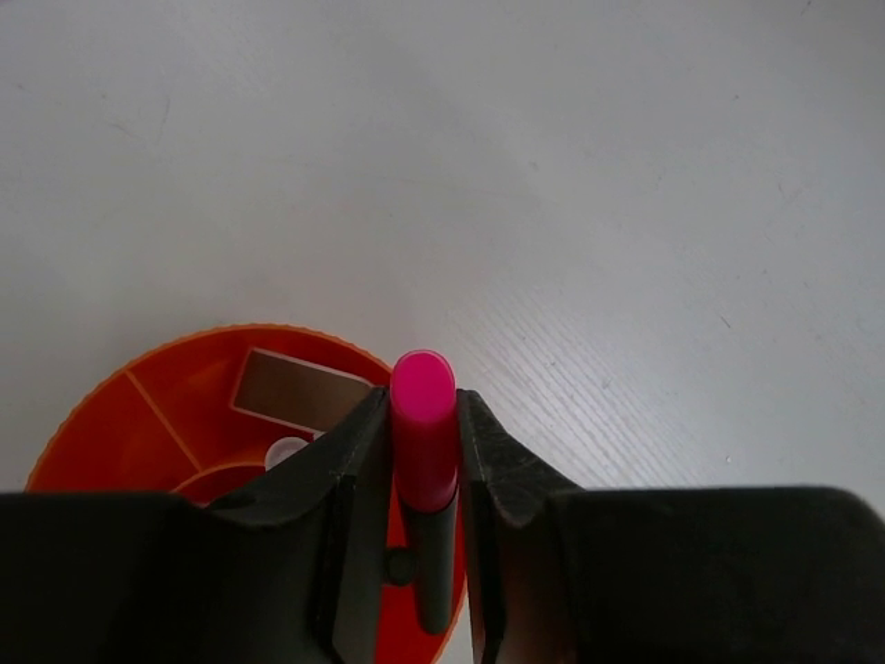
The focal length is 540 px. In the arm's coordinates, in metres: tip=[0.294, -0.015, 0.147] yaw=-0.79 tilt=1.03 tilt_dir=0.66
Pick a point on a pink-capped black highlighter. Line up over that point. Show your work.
Pink-capped black highlighter: pixel (425, 430)
Going straight down, the gripper lands at: (425, 398)
Gap right in the picture ≈ -0.004 m
Gap up in the picture ≈ -0.009 m
Picture right, in the arm's axes = (cos(yaw), sin(yaw)) = (cos(-0.79), sin(-0.79)) = (0.704, -0.710)
Picture up, in the arm's axes = (-sin(yaw), cos(yaw)) = (0.710, 0.704)
Move = gap right × picture right + gap up × picture up = -0.004 × (0.704, -0.710) + (-0.009) × (0.710, 0.704) = (-0.009, -0.003) m
Target = tip + move = (0.294, -0.015) + (-0.009, -0.003) = (0.285, -0.018) m
Distance to move = √((-0.009)² + (-0.003)²) = 0.009 m
Lined up before the move (within 0.02 m)? 0.009 < 0.02, so yes
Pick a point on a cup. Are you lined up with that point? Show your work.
Cup: pixel (154, 417)
Going straight down, the gripper lands at: (425, 398)
Gap right in the picture ≈ -0.092 m
Gap up in the picture ≈ -0.005 m
Picture right, in the arm's axes = (cos(yaw), sin(yaw)) = (cos(-0.79), sin(-0.79)) = (0.704, -0.710)
Picture up, in the arm's axes = (-sin(yaw), cos(yaw)) = (0.710, 0.704)
Move = gap right × picture right + gap up × picture up = -0.092 × (0.704, -0.710) + (-0.005) × (0.710, 0.704) = (-0.068, 0.062) m
Target = tip + move = (0.294, -0.015) + (-0.068, 0.062) = (0.226, 0.047) m
Distance to move = √((-0.068)² + 0.062²) = 0.092 m
Lined up (within 0.02 m)? 0.092 ≥ 0.02, so no
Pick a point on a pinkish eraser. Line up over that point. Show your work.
Pinkish eraser: pixel (297, 389)
Going straight down, the gripper lands at: (425, 398)
Gap right in the picture ≈ -0.040 m
Gap up in the picture ≈ 0.005 m
Picture right, in the arm's axes = (cos(yaw), sin(yaw)) = (cos(-0.79), sin(-0.79)) = (0.704, -0.710)
Picture up, in the arm's axes = (-sin(yaw), cos(yaw)) = (0.710, 0.704)
Move = gap right × picture right + gap up × picture up = -0.040 × (0.704, -0.710) + 0.005 × (0.710, 0.704) = (-0.025, 0.032) m
Target = tip + move = (0.294, -0.015) + (-0.025, 0.032) = (0.269, 0.017) m
Distance to move = √((-0.025)² + 0.032²) = 0.041 m
Lined up before the move (within 0.02 m)? 0.041 ≥ 0.02, so no
